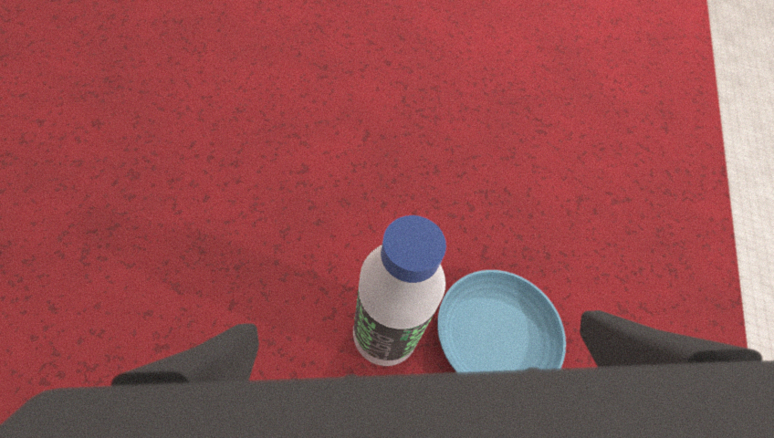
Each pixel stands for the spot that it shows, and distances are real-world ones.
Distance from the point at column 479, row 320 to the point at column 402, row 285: 14.2 centimetres
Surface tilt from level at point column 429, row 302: 69 deg
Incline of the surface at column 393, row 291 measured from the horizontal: 69 deg
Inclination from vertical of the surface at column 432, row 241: 90 deg
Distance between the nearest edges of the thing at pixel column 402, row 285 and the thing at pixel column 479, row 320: 1.2 centimetres
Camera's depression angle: 58 deg
